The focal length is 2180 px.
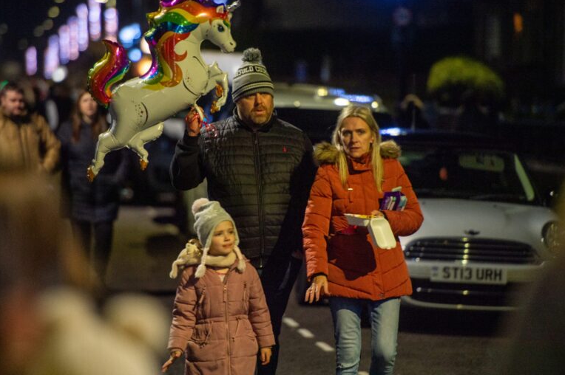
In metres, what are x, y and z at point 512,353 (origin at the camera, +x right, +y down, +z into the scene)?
(0.40, 0.29, 3.74)

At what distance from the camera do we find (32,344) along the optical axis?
12.9 ft

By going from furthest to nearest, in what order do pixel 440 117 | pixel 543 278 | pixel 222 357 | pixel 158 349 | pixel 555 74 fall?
pixel 555 74, pixel 440 117, pixel 222 357, pixel 158 349, pixel 543 278

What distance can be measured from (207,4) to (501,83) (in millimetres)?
47087

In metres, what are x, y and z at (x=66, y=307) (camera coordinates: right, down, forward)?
(-0.40, 0.22, 4.06)

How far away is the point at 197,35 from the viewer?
34.7 feet

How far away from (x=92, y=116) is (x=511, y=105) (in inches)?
1744

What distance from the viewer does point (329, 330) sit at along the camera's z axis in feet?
59.0

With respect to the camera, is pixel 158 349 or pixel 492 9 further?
pixel 492 9

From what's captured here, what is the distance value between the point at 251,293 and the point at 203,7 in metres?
1.47

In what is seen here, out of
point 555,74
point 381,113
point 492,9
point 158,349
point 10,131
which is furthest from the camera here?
point 492,9

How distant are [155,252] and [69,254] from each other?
23.2m

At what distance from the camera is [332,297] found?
37.3 ft

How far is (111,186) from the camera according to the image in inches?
772

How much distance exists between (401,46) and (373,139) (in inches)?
938

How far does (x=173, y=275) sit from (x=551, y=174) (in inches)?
1156

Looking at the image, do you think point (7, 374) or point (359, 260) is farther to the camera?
point (359, 260)

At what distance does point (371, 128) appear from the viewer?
11.5m

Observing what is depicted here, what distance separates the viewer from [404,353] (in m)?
16.3

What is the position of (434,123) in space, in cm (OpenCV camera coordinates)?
(257, -108, 3683)

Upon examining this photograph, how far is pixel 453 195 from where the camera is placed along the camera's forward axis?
744 inches

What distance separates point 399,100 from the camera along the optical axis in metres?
37.2
